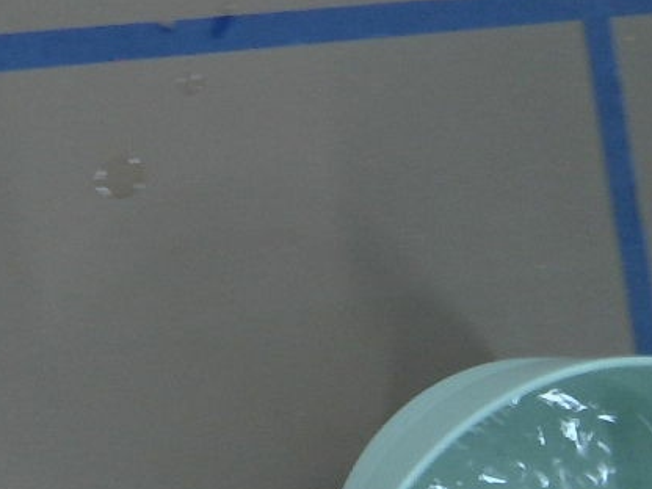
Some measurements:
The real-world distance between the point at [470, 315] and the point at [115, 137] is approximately 4.7 inches.
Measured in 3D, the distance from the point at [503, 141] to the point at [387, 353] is 3.0 inches.
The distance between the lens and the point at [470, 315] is 9.0 inches.
